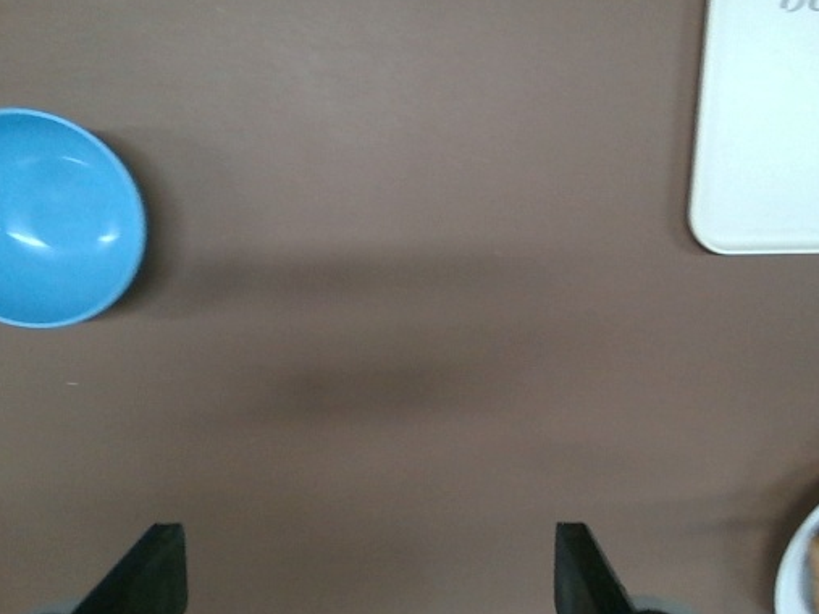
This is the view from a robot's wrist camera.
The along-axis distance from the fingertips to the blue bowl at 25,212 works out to 0.263 m.
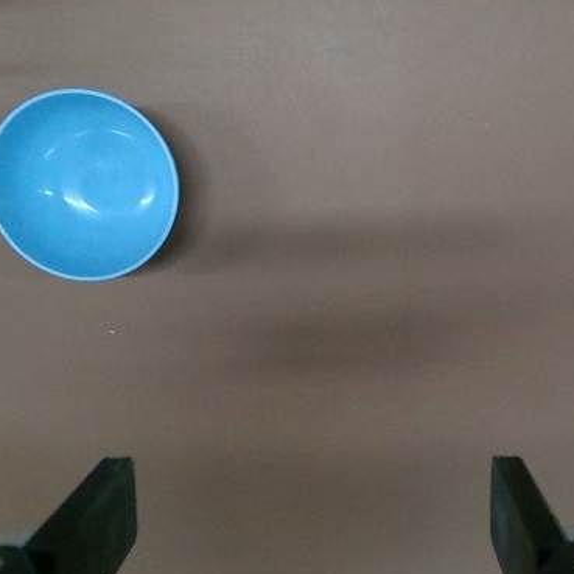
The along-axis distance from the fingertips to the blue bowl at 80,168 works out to 0.301 m.
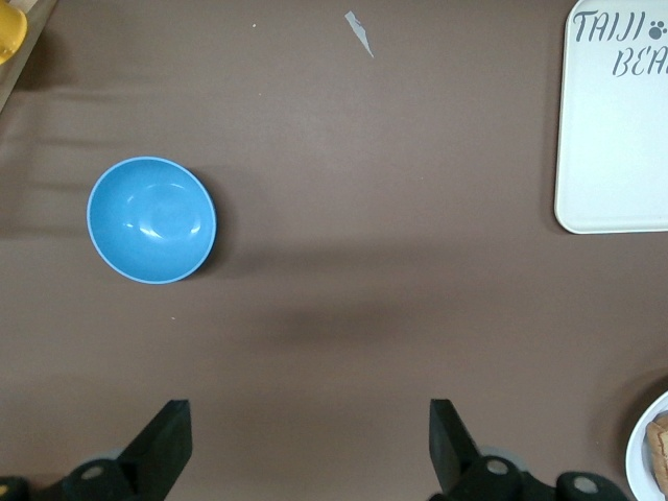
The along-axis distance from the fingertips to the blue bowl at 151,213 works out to 0.306 m.
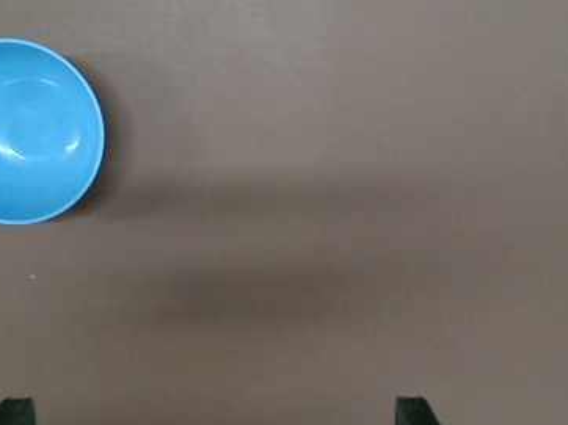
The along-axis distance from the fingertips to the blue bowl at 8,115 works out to 0.318 m.
